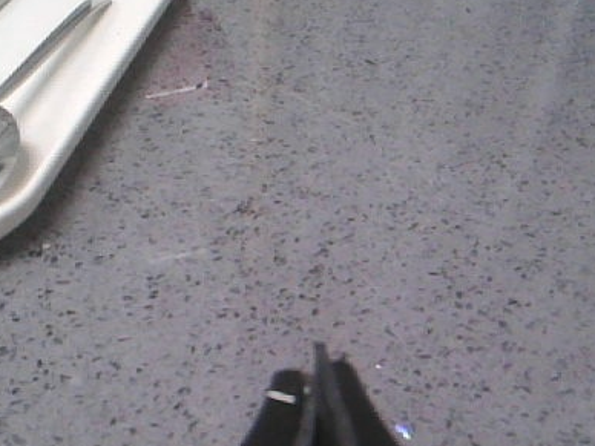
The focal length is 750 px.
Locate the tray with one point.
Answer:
[82, 108]

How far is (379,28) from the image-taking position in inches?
14.87

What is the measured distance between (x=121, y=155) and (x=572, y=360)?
157 millimetres

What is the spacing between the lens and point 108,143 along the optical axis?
26.5cm

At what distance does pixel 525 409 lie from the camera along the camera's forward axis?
0.181m

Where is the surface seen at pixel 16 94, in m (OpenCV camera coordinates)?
(-0.106, -0.049, 0.287)

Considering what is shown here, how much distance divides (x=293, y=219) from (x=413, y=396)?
0.076 meters

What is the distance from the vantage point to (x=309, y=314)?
202 mm

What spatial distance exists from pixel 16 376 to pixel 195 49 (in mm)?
197

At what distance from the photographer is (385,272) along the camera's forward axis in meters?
0.220

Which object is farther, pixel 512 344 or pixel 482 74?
pixel 482 74

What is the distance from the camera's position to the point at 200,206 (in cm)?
23.8

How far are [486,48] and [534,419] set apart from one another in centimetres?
23.1

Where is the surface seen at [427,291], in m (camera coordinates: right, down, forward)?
(0.037, 0.020, 0.214)

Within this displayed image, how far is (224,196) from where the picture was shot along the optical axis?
0.244 metres

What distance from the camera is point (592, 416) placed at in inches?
7.14

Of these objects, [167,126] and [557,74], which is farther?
[557,74]
